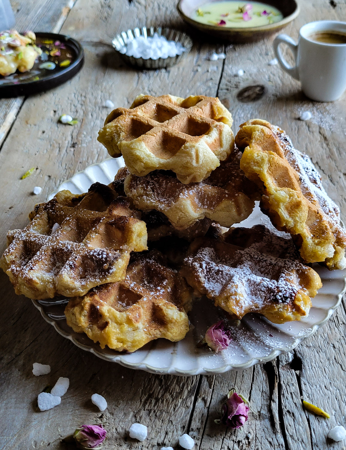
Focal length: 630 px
What's the distance to point (4, 122) from the camera position, in centimeters? No need to be exact. Say it as you would aloud.
Answer:
Sixty-one centimetres.
How far into the scene is the coffee cup handle, counting from the camera, in centimeters? No need to be exact. Say it as you would aloud.
Answer:
Sixty-five centimetres.
In this image, is the waffle with powdered sugar seen at (252, 273) over 100 centimetres away from the camera?
Answer:
No.
Please report the distance between the lens and point (252, 11). In centimeters, please. No need to be exact. Say it as you would aloud.
Answer:
Seventy-four centimetres.
